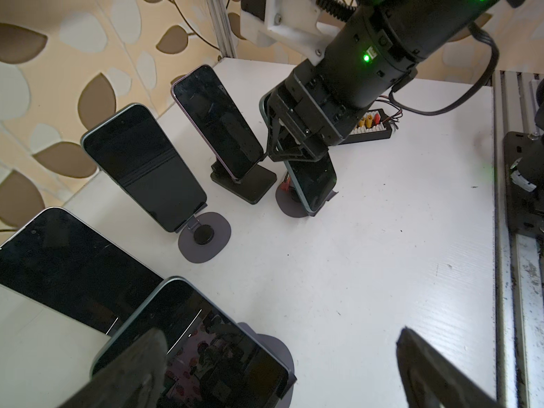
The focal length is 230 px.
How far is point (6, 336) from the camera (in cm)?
32.6
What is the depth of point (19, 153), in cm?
40.8
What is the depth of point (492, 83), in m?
0.512
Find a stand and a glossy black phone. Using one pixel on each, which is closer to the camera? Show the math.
Stand: pixel (207, 230), depth ≈ 37.6 cm
Glossy black phone: pixel (200, 93), depth ≈ 32.2 cm
Comparison: 32.2 < 37.6
Closer to the camera: glossy black phone
